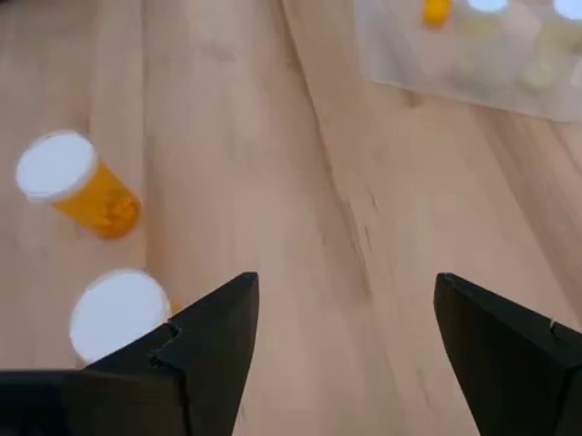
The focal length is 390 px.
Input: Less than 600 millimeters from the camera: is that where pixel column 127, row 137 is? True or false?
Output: true
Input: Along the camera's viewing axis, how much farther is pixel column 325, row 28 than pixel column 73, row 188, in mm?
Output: 132 millimeters
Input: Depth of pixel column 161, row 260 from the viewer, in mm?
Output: 277 millimeters
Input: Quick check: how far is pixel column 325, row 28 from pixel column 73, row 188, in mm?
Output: 261 millimeters
